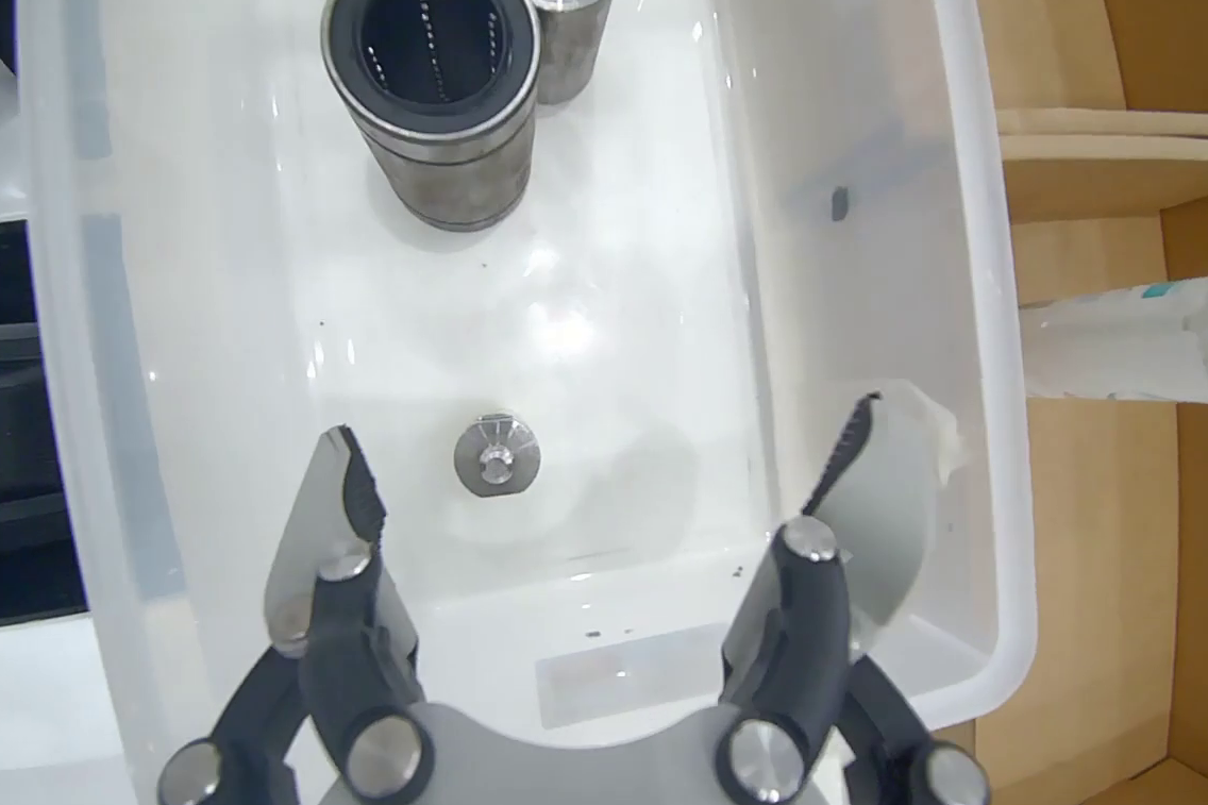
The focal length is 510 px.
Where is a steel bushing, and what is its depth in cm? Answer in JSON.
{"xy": [429, 33], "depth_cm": 13.5}
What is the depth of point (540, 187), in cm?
19.0
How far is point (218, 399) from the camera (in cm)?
17.5
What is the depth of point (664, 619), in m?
0.20
